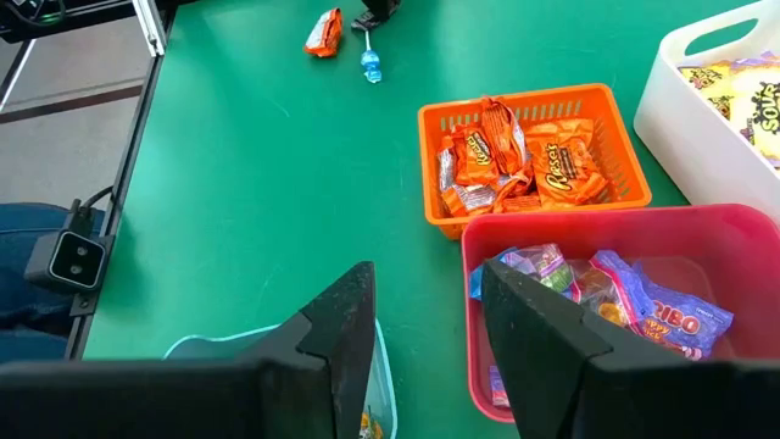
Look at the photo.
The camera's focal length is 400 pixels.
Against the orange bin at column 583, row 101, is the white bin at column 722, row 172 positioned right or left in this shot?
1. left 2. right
2
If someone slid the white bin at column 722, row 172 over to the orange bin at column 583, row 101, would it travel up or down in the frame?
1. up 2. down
1
